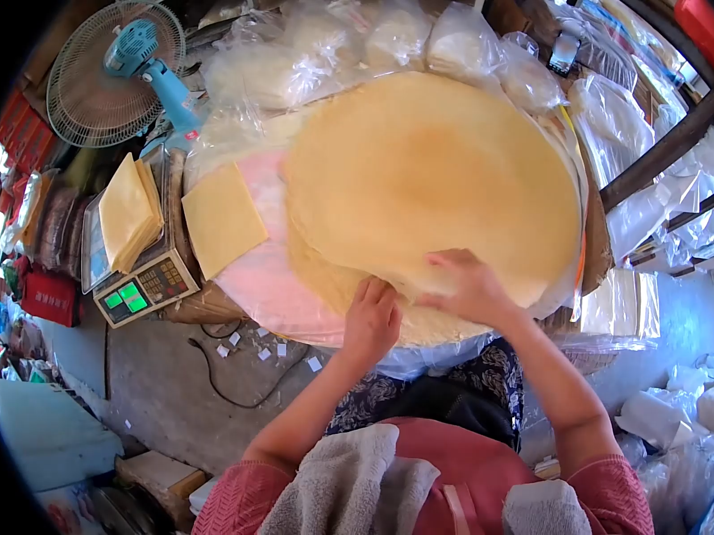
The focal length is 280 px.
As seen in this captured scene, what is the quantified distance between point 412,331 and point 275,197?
1.067 ft

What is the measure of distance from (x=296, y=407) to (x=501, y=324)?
0.277 meters

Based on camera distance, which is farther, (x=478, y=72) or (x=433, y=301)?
(x=478, y=72)

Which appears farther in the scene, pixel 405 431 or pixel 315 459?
pixel 405 431

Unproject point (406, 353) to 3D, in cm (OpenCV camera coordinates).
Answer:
(8.0, 14.1, 43.0)

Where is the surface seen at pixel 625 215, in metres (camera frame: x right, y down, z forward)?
(0.548, -0.114, 0.357)

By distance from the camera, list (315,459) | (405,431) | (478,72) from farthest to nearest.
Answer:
(478,72) → (405,431) → (315,459)

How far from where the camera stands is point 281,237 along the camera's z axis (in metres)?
0.441

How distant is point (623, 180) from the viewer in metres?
0.330

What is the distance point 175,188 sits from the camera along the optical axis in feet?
1.505

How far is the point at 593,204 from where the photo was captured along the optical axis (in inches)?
15.13

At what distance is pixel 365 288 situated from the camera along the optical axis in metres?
0.378

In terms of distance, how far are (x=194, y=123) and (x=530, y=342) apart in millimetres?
785

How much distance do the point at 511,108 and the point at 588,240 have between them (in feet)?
1.205

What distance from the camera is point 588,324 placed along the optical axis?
48.2 centimetres

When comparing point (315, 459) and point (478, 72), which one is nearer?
point (315, 459)

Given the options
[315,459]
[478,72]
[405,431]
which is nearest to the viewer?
[315,459]

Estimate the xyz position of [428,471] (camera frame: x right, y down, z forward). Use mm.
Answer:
(65, 205, 213)

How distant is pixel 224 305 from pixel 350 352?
0.916 ft

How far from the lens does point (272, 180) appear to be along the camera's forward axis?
47.4 centimetres

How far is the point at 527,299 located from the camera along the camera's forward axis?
41.2cm

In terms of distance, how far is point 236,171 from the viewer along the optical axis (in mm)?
470

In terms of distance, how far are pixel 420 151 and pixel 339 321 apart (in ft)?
1.113
